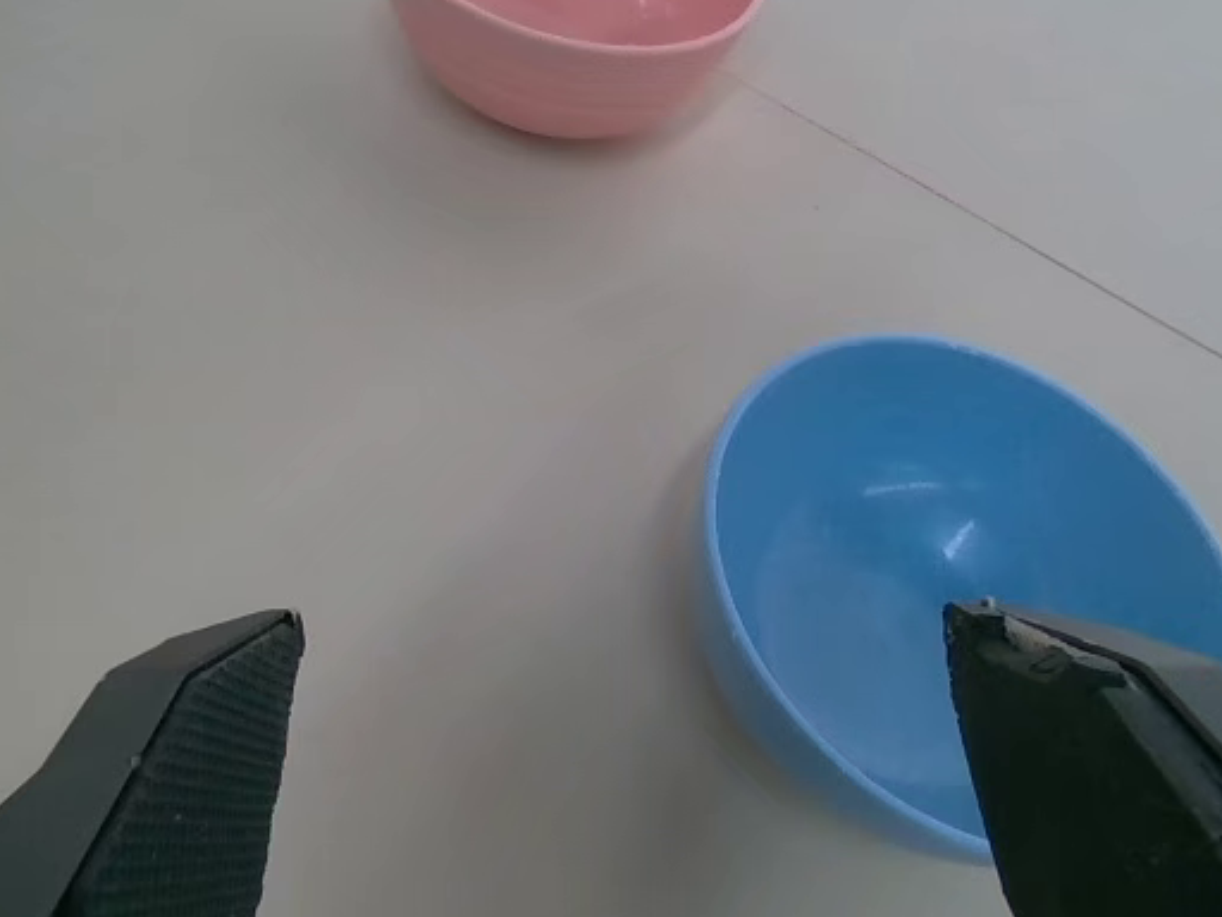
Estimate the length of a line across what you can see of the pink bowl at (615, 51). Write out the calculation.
Real size ≈ 9.8 cm
Edges: (416, 51), (724, 51)
Apparent size = 724 - 416 = 308 px
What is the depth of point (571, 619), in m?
0.244
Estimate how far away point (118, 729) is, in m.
0.071
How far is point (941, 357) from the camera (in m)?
0.243
